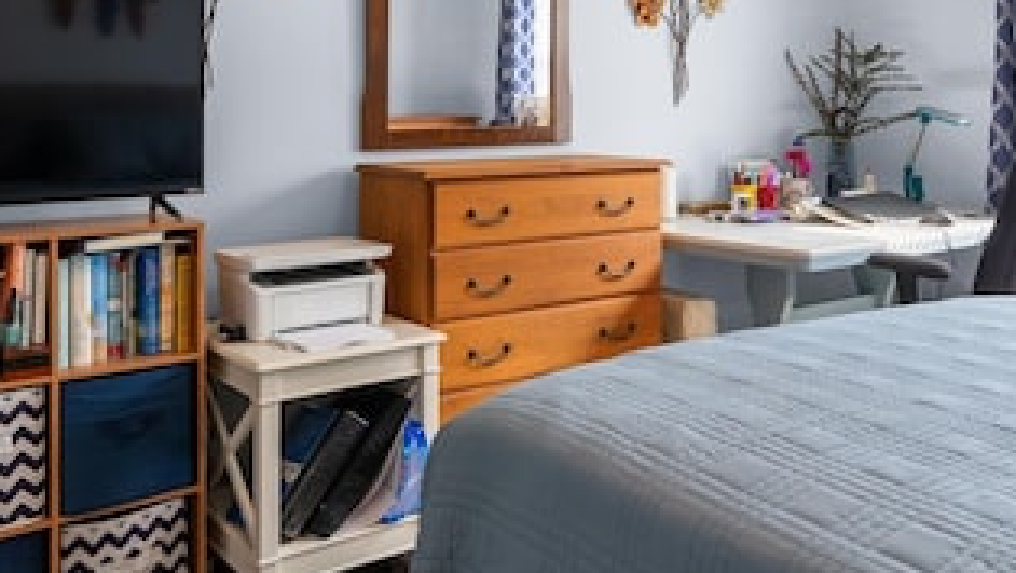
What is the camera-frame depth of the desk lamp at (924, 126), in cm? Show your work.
Opposite edges: (954, 112), (905, 199)
Physical span across the line of sight ≈ 38.0 cm
Span in pixels = √((954 − 905)² + (199 − 112)²) = 100 px
Focal length ≈ 1030 px
Distance = focal length × physical span / span in pixels = 1030 × 38.0 / 100 = 391.4 cm
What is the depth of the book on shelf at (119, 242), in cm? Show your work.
Opposite edges: (81, 248), (166, 237)
Physical span across the line of sight ≈ 19.3 cm
Span in pixels = √((166 − 81)² + (248 − 237)²) = 86 px
Distance = focal length × physical span / span in pixels = 1030 × 19.3 / 86 = 231.2 cm
